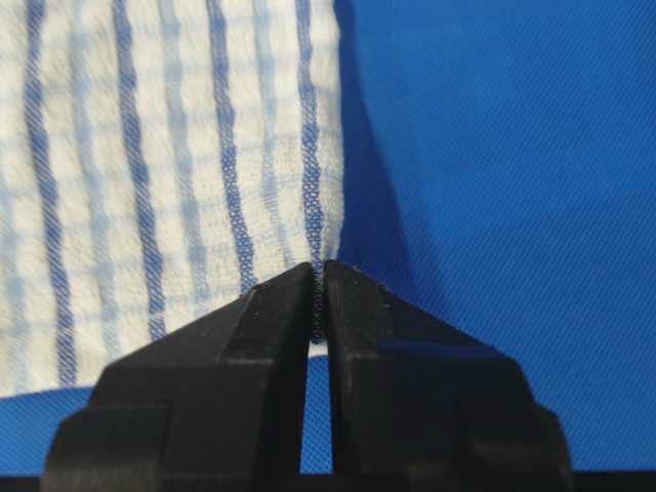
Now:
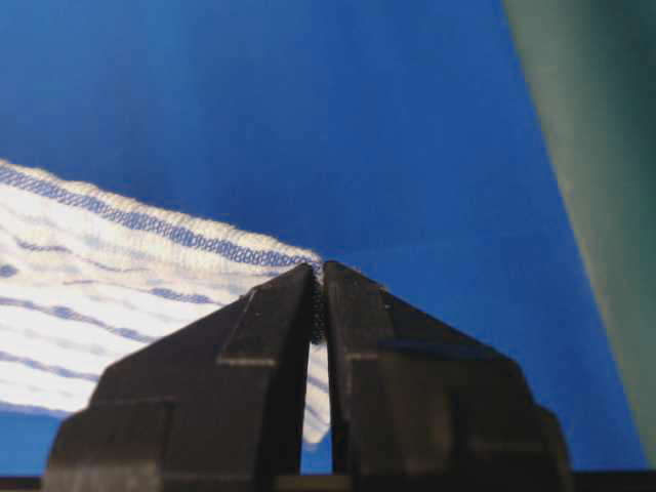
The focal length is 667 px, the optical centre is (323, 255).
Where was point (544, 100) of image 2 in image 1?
out of view
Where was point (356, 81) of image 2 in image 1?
out of view
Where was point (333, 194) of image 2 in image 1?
out of view
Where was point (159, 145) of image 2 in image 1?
out of view
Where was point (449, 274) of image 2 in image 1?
out of view
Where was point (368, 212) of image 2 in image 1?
out of view
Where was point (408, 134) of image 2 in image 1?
out of view
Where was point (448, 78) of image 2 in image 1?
out of view
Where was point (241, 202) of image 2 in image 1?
out of view
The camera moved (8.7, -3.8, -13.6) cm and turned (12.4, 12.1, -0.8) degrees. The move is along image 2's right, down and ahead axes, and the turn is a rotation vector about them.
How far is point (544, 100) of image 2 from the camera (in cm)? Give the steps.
Same point in image 1: out of view, so can't triangulate
Estimated depth ≈ 44.6 cm
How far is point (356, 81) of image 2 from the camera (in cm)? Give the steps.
Same point in image 1: out of view, so can't triangulate
Estimated depth ≈ 42.4 cm
